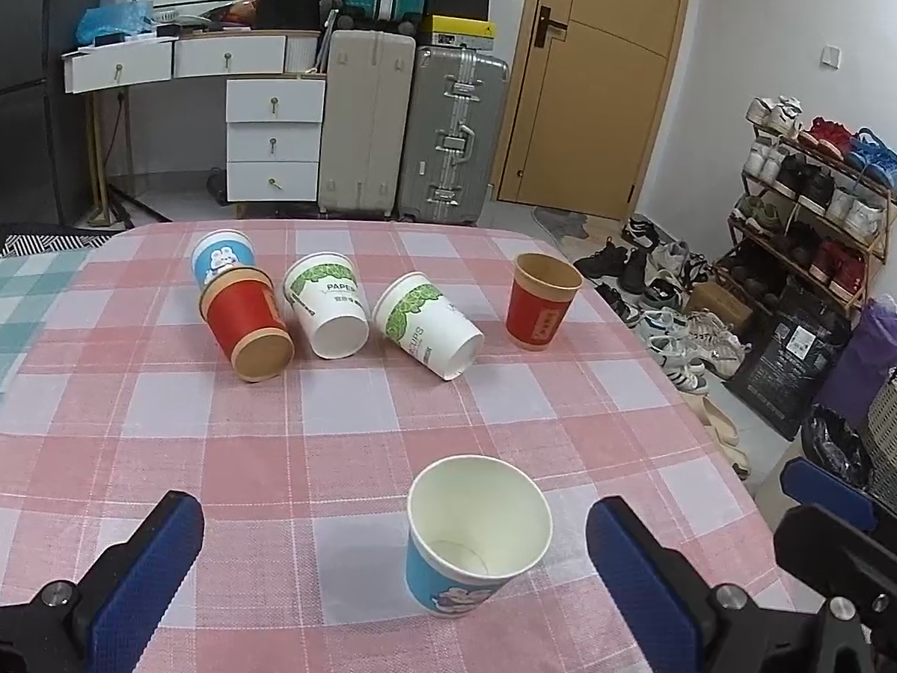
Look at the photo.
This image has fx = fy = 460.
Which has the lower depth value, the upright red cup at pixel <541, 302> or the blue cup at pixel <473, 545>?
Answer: the blue cup
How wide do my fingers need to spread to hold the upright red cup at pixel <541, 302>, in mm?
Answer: 60 millimetres
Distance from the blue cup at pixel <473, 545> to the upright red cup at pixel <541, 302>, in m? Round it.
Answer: 0.25 metres
